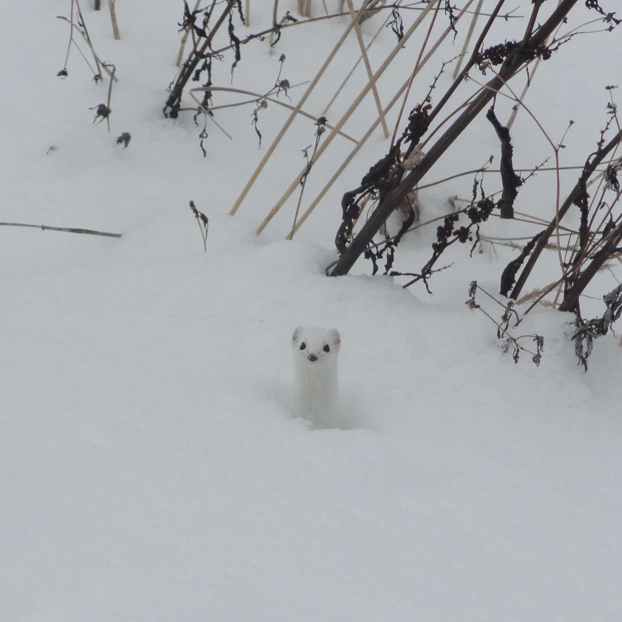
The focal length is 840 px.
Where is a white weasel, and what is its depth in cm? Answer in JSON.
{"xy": [316, 374], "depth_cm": 68.1}
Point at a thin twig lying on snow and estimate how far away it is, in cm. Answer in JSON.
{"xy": [9, 225], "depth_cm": 72.4}
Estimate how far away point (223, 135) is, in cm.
89.3
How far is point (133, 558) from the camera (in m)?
0.509
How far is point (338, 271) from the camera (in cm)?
75.7
